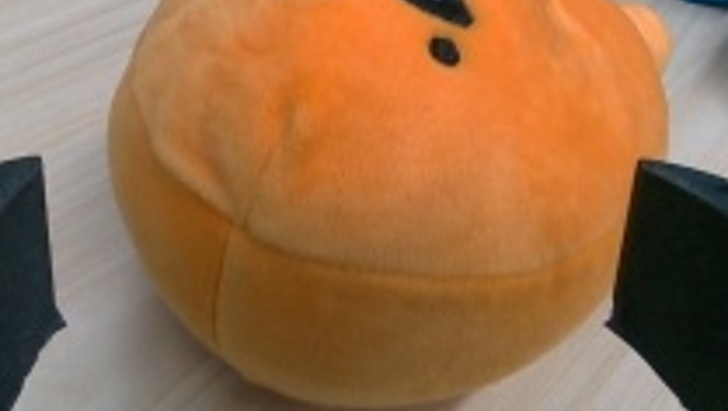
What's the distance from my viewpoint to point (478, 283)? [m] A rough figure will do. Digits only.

0.13

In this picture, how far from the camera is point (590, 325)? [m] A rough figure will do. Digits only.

0.23

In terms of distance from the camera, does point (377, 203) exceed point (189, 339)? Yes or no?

No.

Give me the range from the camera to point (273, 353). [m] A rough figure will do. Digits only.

0.14

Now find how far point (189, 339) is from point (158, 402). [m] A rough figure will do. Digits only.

0.02

